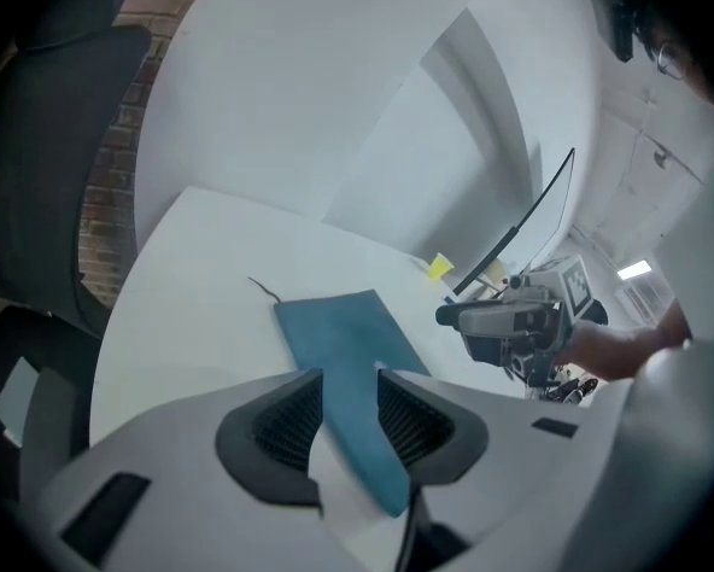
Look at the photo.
Which is nearer to us in this shot, the spot at pixel column 403, row 134 or the notebook @ column 349, row 331?
The notebook @ column 349, row 331.
How far is the spot at pixel column 334, row 180 from me, looking through this camera? (Unit: mm)
362 millimetres, roughly.
Taking the spot at pixel column 374, row 419 as the closer one, how much farther is the spot at pixel column 385, row 194? (Unit: mm)
510 millimetres farther.
Is the gap between the camera and the spot at pixel column 432, row 327 smaller than 200 millimetres?
no
Looking at this photo, is the spot at pixel column 223, row 322 or the spot at pixel column 233, row 227 farther from where the picture was taken?
Probably the spot at pixel column 233, row 227.
